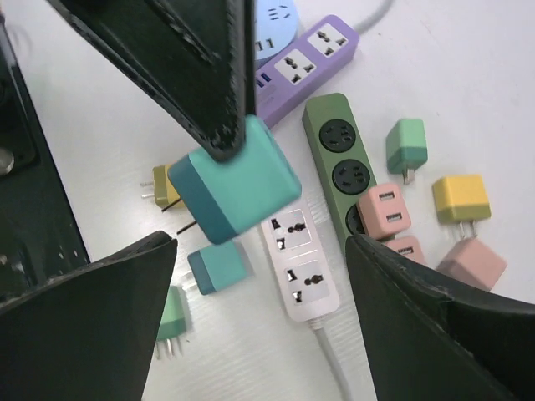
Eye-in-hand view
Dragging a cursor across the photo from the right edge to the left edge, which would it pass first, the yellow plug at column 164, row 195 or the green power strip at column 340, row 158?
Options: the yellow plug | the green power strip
the green power strip
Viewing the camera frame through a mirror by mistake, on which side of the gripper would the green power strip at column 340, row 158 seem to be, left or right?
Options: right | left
left
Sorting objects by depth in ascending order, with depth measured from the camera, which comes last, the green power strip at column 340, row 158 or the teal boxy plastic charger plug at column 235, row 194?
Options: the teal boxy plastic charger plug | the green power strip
the green power strip
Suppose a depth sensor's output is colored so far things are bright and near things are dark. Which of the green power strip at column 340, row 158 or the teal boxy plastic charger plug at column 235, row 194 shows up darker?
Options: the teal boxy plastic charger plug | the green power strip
the teal boxy plastic charger plug
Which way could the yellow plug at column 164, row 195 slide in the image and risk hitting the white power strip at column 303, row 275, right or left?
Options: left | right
right
